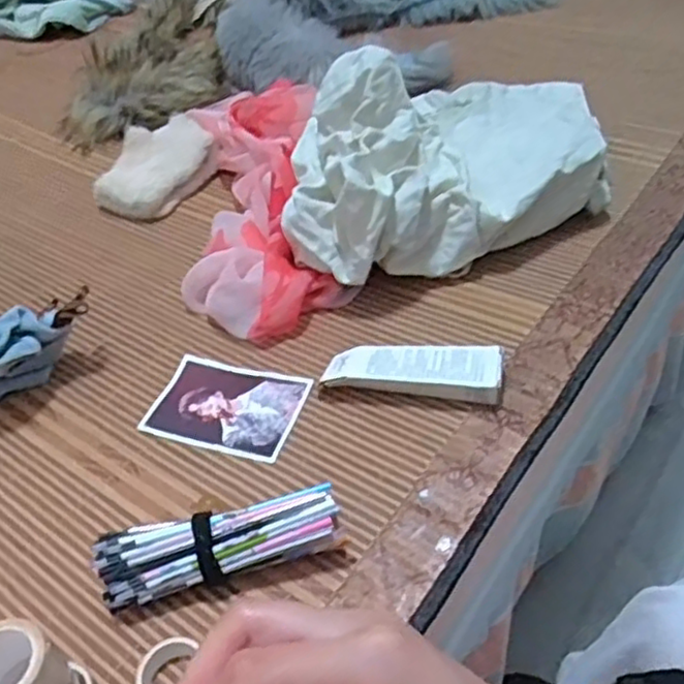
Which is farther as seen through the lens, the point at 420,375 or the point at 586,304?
the point at 586,304

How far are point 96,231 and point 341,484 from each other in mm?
402

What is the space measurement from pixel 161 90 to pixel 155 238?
0.23 m

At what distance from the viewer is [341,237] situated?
553mm

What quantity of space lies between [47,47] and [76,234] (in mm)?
499

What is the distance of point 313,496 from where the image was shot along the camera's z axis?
415 mm

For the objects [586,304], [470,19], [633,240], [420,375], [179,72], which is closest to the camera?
[420,375]

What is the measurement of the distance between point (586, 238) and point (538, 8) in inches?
23.25

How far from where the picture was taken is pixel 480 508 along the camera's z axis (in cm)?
42.8

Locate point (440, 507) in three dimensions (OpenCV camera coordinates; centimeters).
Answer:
(5.9, 9.9, 43.4)

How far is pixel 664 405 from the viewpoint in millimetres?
1006

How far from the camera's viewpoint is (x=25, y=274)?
2.241 feet

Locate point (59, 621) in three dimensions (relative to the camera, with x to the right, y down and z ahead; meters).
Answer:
(-0.162, 0.161, 0.419)

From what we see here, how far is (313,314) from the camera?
0.59 m

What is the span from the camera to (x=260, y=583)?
0.41m

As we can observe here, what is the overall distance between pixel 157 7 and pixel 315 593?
0.84 meters

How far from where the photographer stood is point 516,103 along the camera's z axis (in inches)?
27.63

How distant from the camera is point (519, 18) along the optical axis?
3.382 feet

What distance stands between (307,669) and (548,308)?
38.9 cm

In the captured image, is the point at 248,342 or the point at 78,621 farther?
the point at 248,342

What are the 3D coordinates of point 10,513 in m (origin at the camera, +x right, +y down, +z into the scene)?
(-0.217, 0.112, 0.477)

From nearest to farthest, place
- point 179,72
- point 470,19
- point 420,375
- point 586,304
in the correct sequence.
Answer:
point 420,375 → point 586,304 → point 179,72 → point 470,19

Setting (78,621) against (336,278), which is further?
(336,278)
